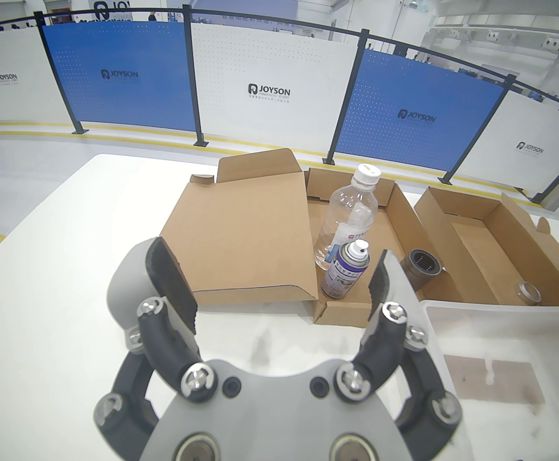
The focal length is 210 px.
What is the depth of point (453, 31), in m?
1.948
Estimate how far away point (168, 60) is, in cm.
179.2
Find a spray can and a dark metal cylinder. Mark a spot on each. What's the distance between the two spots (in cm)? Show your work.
Spray can: at (350, 263), depth ≈ 26.7 cm
Dark metal cylinder: at (420, 266), depth ≈ 32.4 cm
Gap in the image plane ≈ 13.4 cm
Depth gap = 32.4 − 26.7 = 5.7 cm
Distance = √(gap in the image plane² + depth gap²) = √(13.4² + 5.7²) = 14.6 cm
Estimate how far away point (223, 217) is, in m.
0.396
